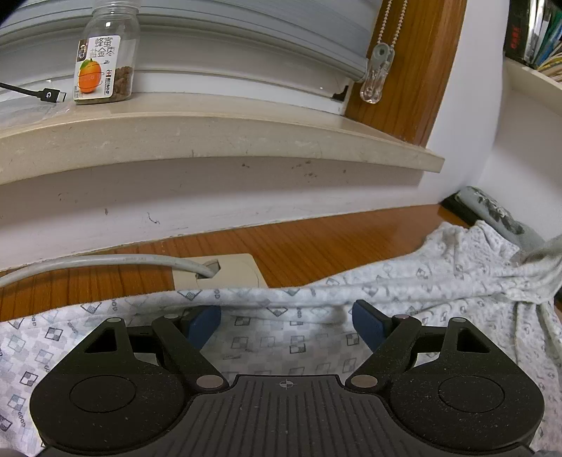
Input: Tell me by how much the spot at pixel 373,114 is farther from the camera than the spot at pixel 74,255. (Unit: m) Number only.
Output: 0.167
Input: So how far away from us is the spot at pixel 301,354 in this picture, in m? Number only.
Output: 0.137
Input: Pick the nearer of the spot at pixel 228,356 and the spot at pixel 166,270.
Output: spot at pixel 228,356
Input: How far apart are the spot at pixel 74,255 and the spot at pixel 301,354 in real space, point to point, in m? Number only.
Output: 0.182
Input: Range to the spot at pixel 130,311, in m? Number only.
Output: 0.112
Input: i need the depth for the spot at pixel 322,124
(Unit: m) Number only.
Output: 0.200
